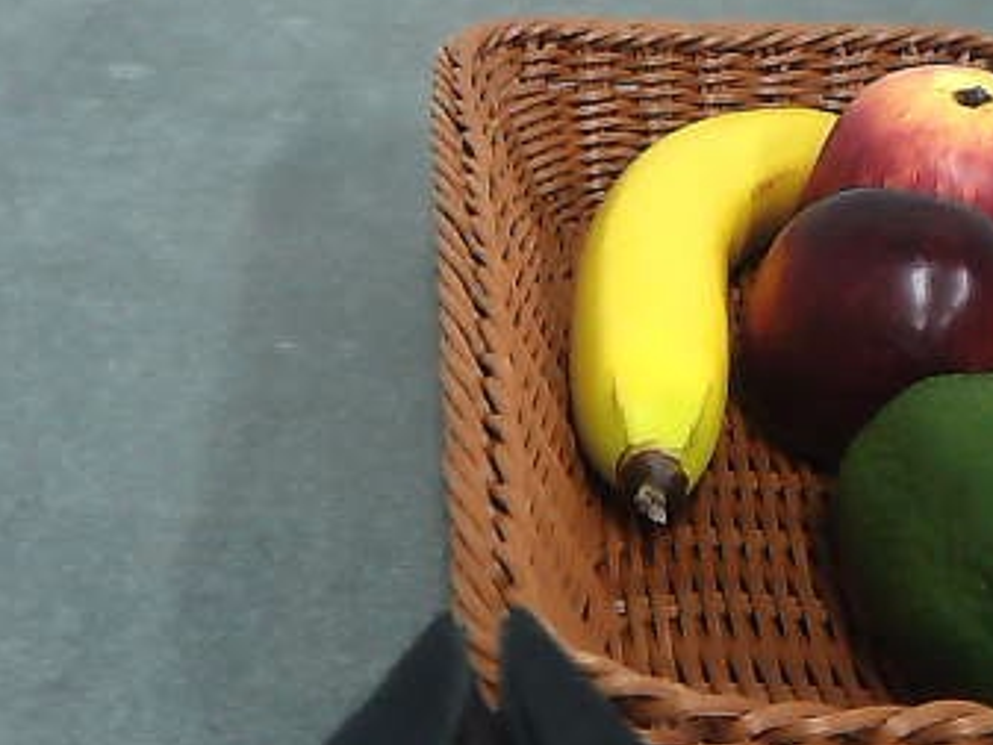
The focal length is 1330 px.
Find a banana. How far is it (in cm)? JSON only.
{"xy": [664, 295], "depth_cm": 31.3}
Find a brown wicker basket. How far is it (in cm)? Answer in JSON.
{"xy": [496, 387], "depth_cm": 25.5}
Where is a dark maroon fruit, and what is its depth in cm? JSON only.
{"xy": [882, 295], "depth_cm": 29.2}
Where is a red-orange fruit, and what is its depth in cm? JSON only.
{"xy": [956, 145], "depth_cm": 33.2}
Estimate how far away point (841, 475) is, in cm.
27.6
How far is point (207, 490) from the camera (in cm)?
31.6
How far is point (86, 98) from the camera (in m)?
0.500
